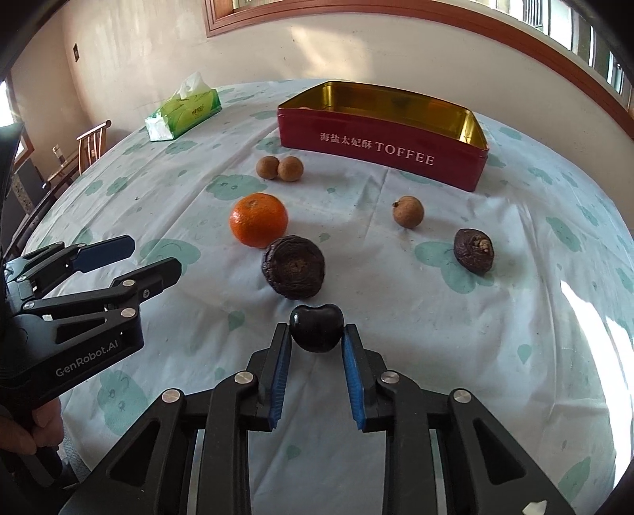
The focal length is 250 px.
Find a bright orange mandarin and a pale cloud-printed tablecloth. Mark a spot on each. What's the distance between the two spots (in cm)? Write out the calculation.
Bright orange mandarin: at (258, 219), depth ≈ 15.4 cm
Pale cloud-printed tablecloth: at (455, 356), depth ≈ 12.1 cm
Offset in the image plane ≈ 14.6 cm
Depth offset = 15.4 - 12.1 = 3.3 cm
Straight-line distance = √(offset in the image plane² + depth offset²) = √(14.6² + 3.3²) = 15.0 cm
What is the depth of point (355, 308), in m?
0.145
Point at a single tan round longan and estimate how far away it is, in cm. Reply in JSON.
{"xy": [407, 211], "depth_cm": 16.6}
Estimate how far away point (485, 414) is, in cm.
5.2
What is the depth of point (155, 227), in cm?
20.1
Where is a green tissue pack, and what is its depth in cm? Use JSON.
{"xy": [184, 114], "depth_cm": 32.2}
